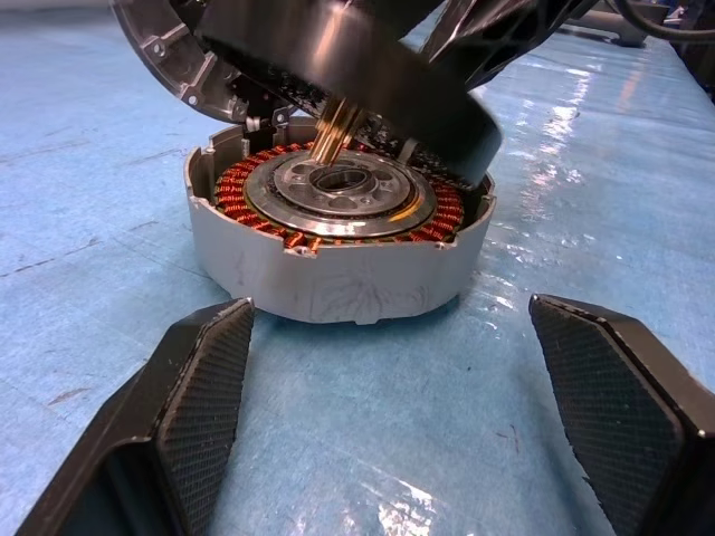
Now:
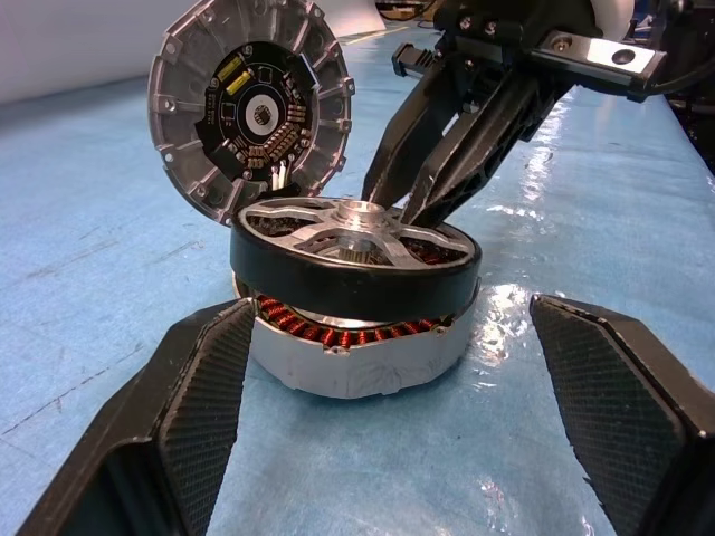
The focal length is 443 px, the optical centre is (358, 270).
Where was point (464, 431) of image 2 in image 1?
[475, 363]
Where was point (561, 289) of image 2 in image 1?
[590, 233]
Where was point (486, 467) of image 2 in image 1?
[501, 404]
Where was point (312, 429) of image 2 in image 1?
[290, 344]
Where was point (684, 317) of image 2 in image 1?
out of view
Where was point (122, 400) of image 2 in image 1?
on the gripper
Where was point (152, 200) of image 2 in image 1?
[136, 108]
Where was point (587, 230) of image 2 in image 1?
[617, 182]
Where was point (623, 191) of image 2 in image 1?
[656, 152]
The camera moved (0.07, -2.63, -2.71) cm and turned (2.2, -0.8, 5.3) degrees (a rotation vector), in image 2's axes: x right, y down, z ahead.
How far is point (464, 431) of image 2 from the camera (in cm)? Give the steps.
Match in image 1: (475, 363)
Lens distortion: small
With the camera's turn undone = (475, 363) rotated by (-2.2, 0.8, -5.3) degrees = (492, 370)
Parallax in y = 370 - 431 = -61 px
Pixels from centre = 370 - 270 = 100 px
Depth = (focal length * move down - pixels from centre * move ahead) / parallax = (443 * (-2.63) - 100 * (-2.71)) / (-61) = (-1165.09 - (-271)) / (-61) = -894.09 / (-61) = 14.7 cm
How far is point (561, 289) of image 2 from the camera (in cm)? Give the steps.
Match in image 1: (590, 233)
Lens distortion: small
With the camera's turn undone = (590, 233) rotated by (-2.2, 0.8, -5.3) degrees = (593, 228)
Parallax in y = 228 - 289 = -61 px
Pixels from centre = 228 - 270 = -42 px
Depth = (focal length * move down - pixels from centre * move ahead) / parallax = (443 * (-2.63) - (-42) * (-2.71)) / (-61) = (-1165.09 - 113.82) / (-61) = -1278.91 / (-61) = 21.0 cm
